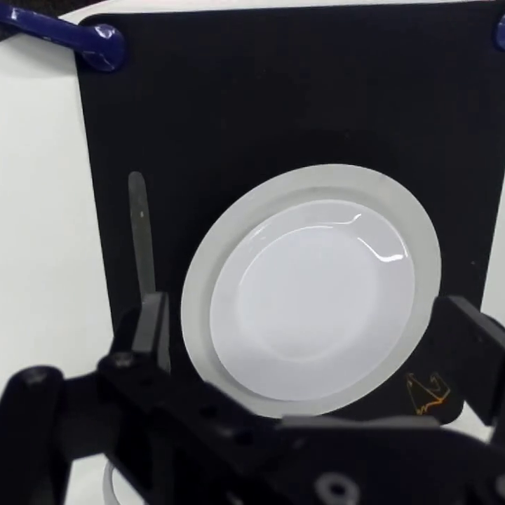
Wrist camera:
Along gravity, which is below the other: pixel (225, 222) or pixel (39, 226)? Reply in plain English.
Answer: It's pixel (39, 226).
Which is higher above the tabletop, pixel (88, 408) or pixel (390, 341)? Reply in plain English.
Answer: Pixel (88, 408) is higher.
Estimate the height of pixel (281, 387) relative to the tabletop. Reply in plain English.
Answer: It's 2.6 cm up.
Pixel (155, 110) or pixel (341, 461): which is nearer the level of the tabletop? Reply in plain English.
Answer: It's pixel (155, 110).
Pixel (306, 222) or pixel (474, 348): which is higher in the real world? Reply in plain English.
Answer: It's pixel (474, 348).
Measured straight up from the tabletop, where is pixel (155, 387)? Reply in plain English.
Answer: It's 28.7 cm up.
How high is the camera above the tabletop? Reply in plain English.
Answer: It's 37.4 cm up.
